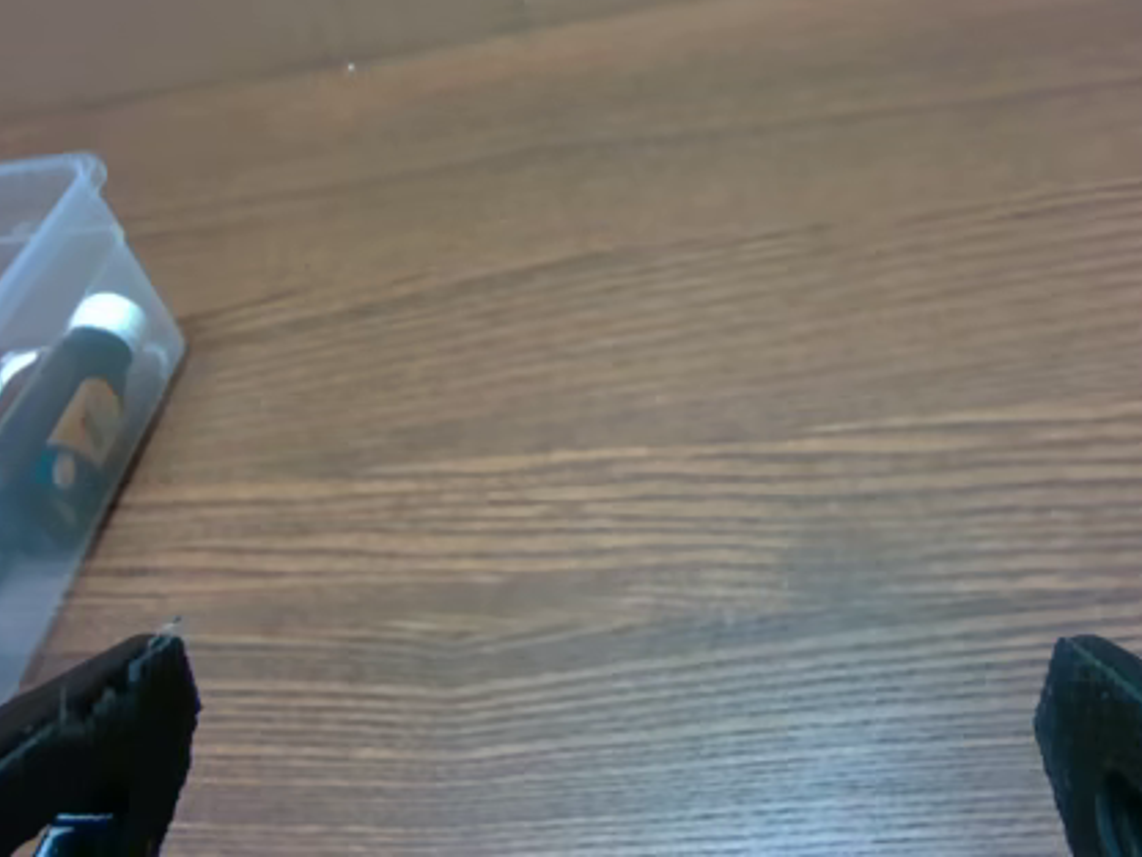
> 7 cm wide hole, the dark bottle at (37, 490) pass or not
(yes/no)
yes
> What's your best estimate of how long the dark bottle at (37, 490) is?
11.7 cm
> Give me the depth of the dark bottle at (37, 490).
33.6 cm
